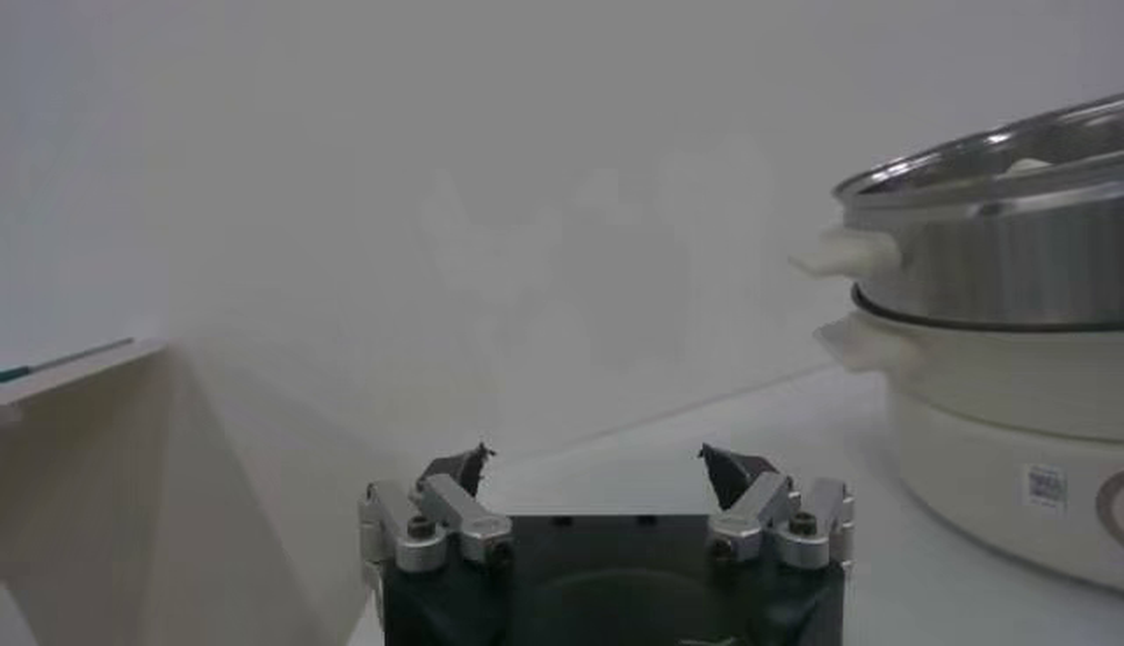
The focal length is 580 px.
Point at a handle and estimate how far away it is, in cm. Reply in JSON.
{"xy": [868, 348], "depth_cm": 35.2}
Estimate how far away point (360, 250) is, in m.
0.65
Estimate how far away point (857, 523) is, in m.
0.41
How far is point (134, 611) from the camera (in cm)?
77.2
